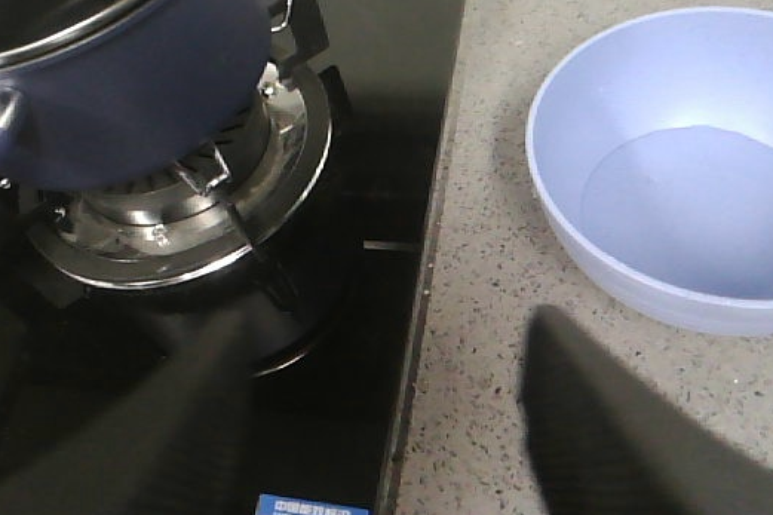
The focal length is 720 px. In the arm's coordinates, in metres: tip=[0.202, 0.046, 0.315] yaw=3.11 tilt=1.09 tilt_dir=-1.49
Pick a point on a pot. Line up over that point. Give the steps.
Pot: pixel (94, 21)
Going straight down, the gripper lands: below the picture
Gap right in the picture ≈ -0.115 m
Gap up in the picture ≈ 0.162 m
Picture right, in the arm's axes = (cos(yaw), sin(yaw)) = (cos(3.11), sin(3.11)) = (-1.000, 0.032)
Picture up, in the arm's axes = (-sin(yaw), cos(yaw)) = (-0.032, -1.000)
Move = gap right * picture right + gap up * picture up = -0.115 * (-1.000, 0.032) + 0.162 * (-0.032, -1.000) = (0.110, -0.166) m
New position = tip + move = (0.202, 0.046) + (0.110, -0.166) = (0.312, -0.120) m
Length of the move = sqrt(0.110^2 + (-0.166)^2) = 0.199 m
Lined up before the move (within 0.02 m)? 0.199 >= 0.02, so no
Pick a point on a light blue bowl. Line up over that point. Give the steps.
Light blue bowl: pixel (696, 132)
Going straight down, the gripper lands: below the picture
Gap right in the picture ≈ 0.114 m
Gap up in the picture ≈ 0.188 m
Picture right, in the arm's axes = (cos(yaw), sin(yaw)) = (cos(3.11), sin(3.11)) = (-1.000, 0.032)
Picture up, in the arm's axes = (-sin(yaw), cos(yaw)) = (-0.032, -1.000)
Move = gap right * picture right + gap up * picture up = 0.114 * (-1.000, 0.032) + 0.188 * (-0.032, -1.000) = (-0.120, -0.184) m
New position = tip + move = (0.202, 0.046) + (-0.120, -0.184) = (0.082, -0.138) m
Length of the move = sqrt((-0.120)^2 + (-0.184)^2) = 0.220 m
Lined up before the move (within 0.02 m)? 0.220 >= 0.02, so no
